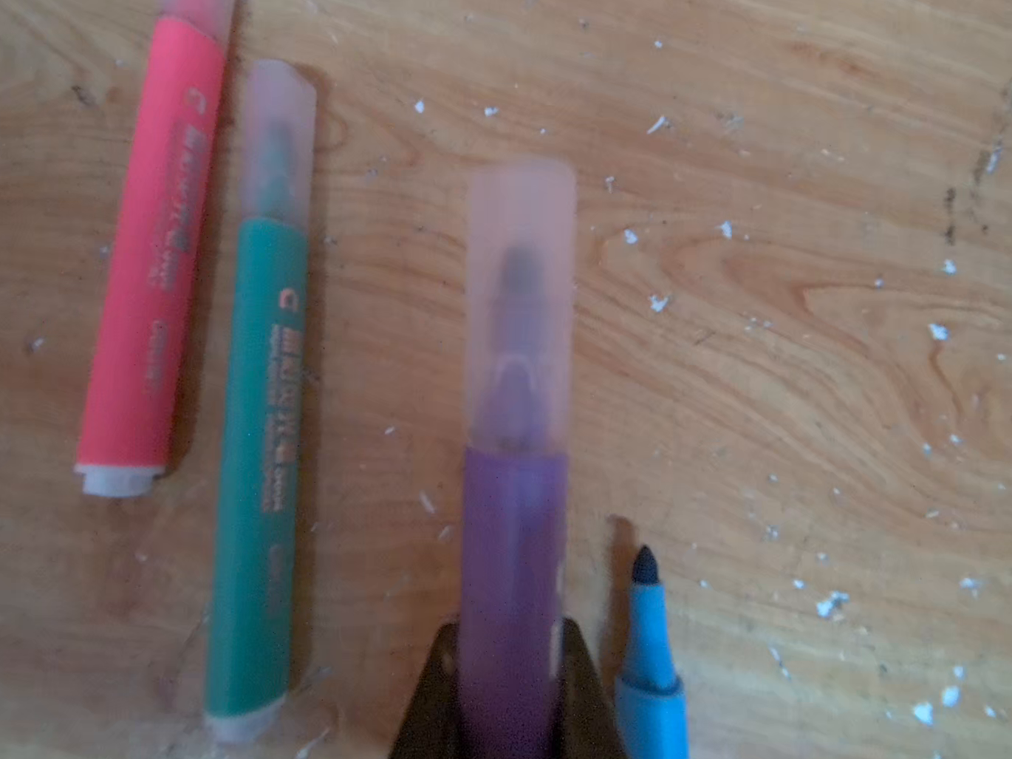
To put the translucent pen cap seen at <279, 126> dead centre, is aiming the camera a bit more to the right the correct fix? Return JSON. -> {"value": "no"}
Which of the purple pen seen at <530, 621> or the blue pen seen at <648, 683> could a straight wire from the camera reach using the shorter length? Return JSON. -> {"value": "the purple pen"}
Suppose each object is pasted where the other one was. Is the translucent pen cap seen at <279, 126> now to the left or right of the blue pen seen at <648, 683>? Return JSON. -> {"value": "right"}
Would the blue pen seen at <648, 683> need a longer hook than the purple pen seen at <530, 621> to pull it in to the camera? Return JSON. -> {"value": "yes"}
